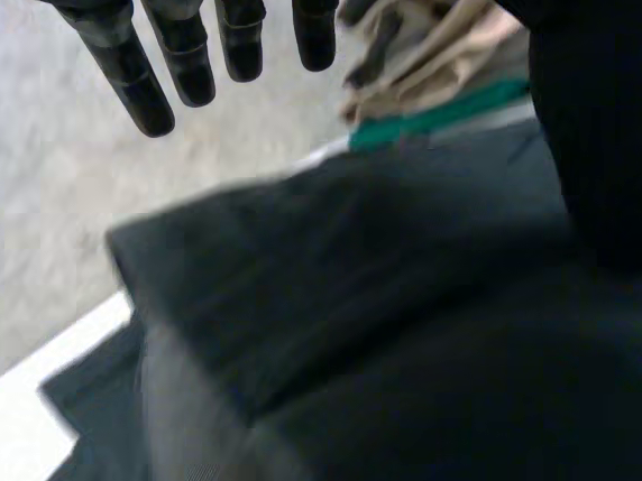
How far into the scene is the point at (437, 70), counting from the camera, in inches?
About 16.3 in
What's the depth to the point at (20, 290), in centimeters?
About 49.7 cm
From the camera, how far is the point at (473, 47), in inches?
About 15.2 in
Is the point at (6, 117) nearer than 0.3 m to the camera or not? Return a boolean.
False
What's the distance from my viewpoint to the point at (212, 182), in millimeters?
About 688 mm
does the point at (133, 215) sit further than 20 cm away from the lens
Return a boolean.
True
